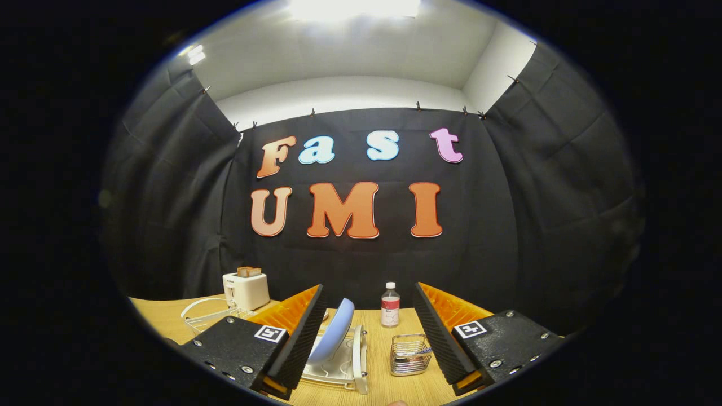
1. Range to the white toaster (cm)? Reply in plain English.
The white toaster is at a depth of 49.6 centimetres.
